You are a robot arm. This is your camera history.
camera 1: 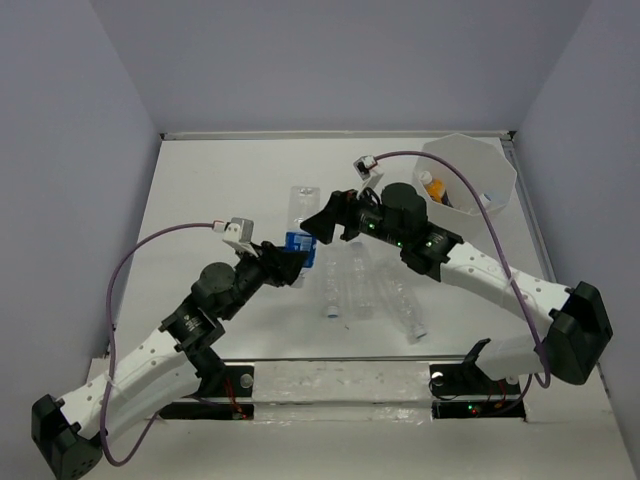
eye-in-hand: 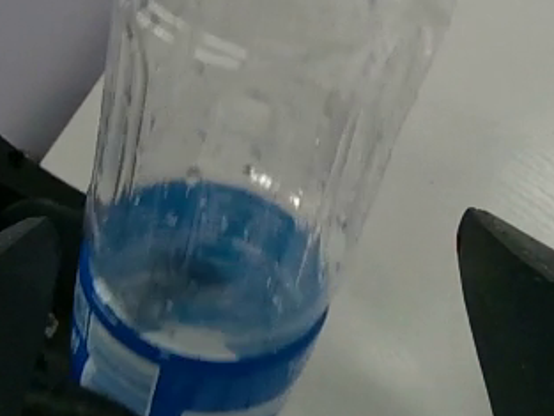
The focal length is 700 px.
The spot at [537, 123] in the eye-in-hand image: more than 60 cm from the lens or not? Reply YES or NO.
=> NO
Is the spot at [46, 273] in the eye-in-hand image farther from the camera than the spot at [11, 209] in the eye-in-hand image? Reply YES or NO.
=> NO
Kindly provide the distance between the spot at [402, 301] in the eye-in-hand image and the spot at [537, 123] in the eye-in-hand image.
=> 12.8 cm
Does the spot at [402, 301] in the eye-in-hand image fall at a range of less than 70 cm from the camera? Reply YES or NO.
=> YES
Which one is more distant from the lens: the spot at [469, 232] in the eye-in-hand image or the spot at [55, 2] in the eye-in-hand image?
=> the spot at [55, 2] in the eye-in-hand image
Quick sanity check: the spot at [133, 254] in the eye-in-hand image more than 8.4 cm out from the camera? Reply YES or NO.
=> YES
